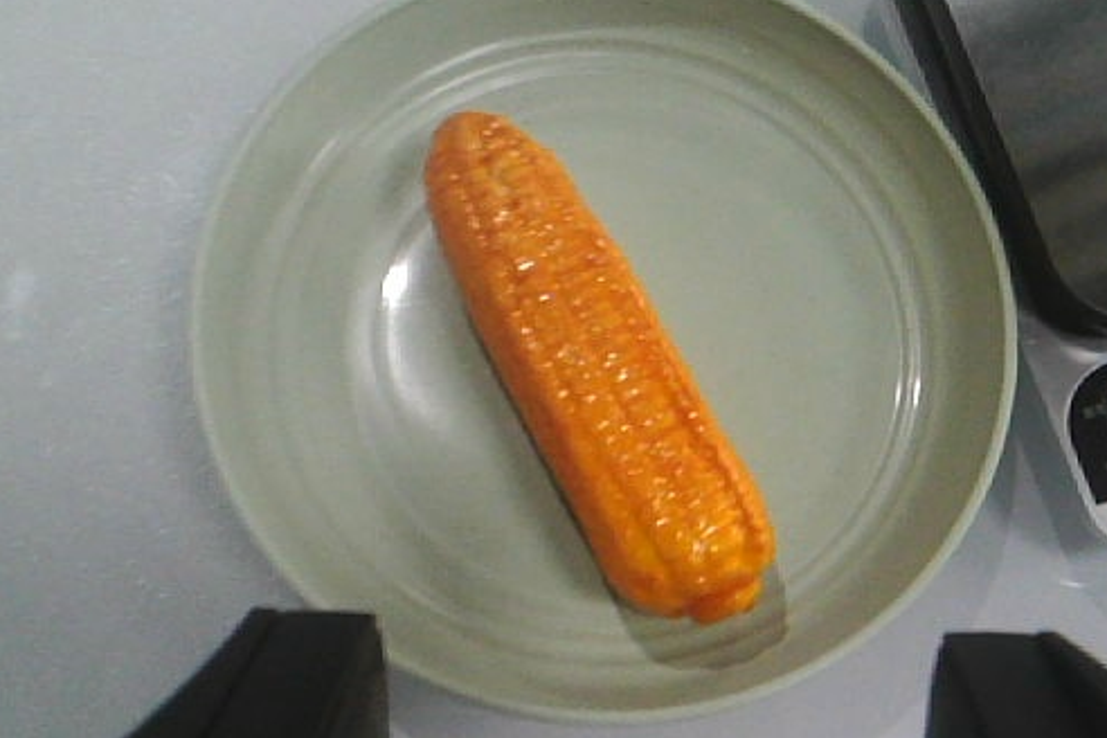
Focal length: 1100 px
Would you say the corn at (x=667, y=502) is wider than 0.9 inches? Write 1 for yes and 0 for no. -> 1
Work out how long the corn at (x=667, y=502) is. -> 5.3 inches
